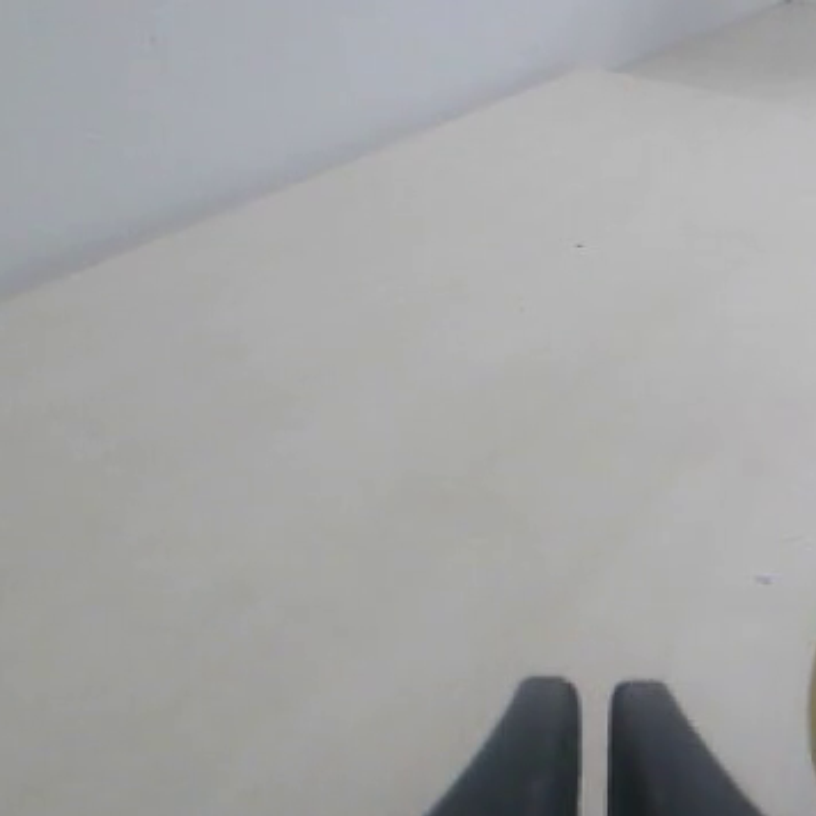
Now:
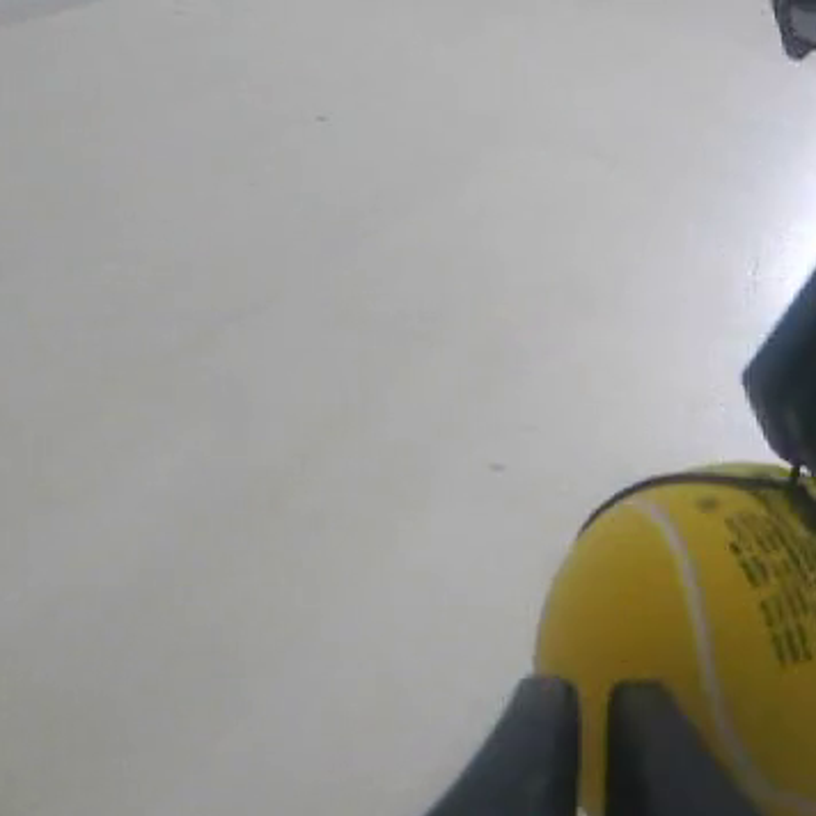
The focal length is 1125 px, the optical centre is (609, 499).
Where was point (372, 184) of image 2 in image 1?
[630, 304]
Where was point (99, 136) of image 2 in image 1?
[391, 274]
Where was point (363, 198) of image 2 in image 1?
[622, 318]
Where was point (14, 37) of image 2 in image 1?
[316, 188]
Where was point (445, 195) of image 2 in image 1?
[698, 311]
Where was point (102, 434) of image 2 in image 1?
[407, 551]
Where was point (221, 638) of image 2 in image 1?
hidden
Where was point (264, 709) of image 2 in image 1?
hidden
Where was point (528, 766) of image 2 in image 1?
on the gripper
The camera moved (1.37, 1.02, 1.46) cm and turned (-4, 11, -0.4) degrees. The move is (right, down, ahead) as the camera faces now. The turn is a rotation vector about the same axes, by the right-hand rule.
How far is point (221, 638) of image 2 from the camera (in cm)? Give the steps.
Match in image 1: hidden, so can't triangulate
Estimated depth ≈ 27.2 cm
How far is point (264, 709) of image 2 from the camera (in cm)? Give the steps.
Match in image 1: hidden, so can't triangulate
Estimated depth ≈ 25.7 cm
